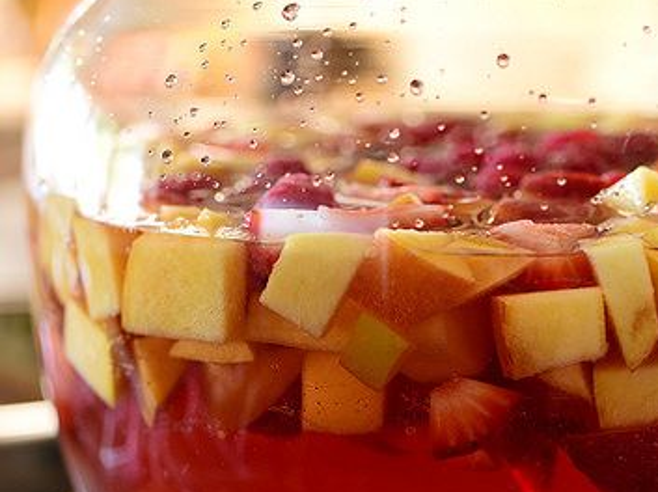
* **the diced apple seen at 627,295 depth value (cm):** 36.7
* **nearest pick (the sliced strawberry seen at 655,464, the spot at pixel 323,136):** sliced strawberry seen at 655,464
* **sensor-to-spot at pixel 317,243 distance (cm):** 37.1
